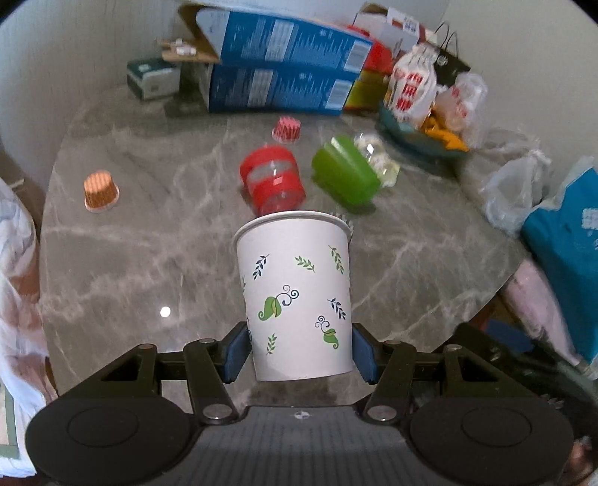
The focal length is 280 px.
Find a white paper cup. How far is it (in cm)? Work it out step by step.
Position in the image: (293, 255)
Edges: (289, 211), (307, 378)
Span in the image = sqrt((307 - 289)^2 + (378 - 211)^2) = 168 px
Real span: about 7.8 cm
Depth = focal length * real span / span in the image = 280 * 7.8 / 168 = 13.0 cm
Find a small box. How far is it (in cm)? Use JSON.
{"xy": [150, 78], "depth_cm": 39.6}
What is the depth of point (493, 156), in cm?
50.9
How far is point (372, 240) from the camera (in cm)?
35.4
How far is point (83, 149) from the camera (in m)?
0.315
